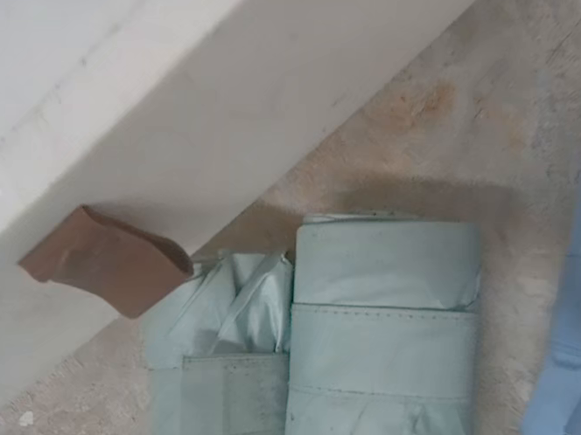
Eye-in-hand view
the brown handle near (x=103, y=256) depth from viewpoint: 13.5 centimetres
